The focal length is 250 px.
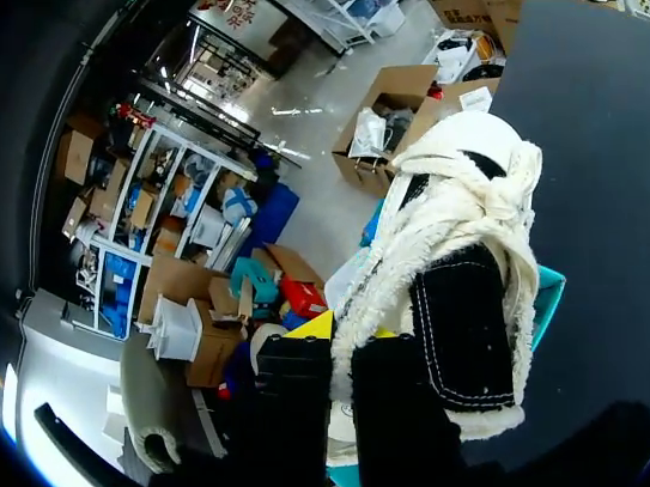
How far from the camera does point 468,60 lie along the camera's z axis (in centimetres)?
99.5

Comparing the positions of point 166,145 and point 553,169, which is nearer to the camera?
point 553,169

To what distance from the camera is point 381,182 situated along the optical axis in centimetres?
120.5

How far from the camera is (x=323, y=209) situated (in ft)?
6.181

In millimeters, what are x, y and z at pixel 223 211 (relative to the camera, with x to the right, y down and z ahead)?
(-885, -265, 2062)

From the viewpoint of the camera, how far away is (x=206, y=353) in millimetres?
1370

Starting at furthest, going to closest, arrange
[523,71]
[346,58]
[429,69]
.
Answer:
[346,58] > [429,69] > [523,71]

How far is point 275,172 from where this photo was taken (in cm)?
241.1

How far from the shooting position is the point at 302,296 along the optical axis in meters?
1.374

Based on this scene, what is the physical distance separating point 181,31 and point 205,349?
3423 millimetres

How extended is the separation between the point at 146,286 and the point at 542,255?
6.440ft

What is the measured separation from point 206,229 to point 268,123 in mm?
2102

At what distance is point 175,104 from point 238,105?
266.3cm

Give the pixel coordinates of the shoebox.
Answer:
[546,299]

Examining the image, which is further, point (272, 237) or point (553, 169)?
point (272, 237)

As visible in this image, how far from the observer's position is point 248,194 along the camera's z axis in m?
2.212

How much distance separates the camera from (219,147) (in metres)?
2.213

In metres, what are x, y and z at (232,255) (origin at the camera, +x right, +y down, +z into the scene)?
(-0.769, 0.109, 2.018)
